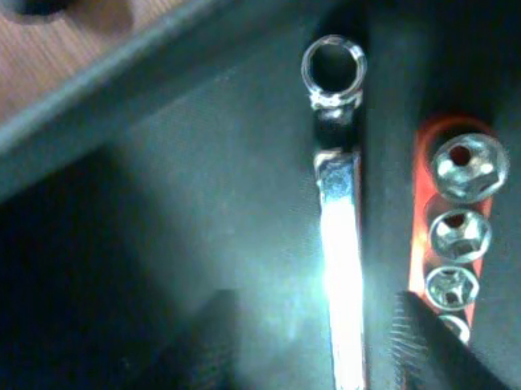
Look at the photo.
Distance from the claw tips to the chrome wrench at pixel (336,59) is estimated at 58 millimeters.
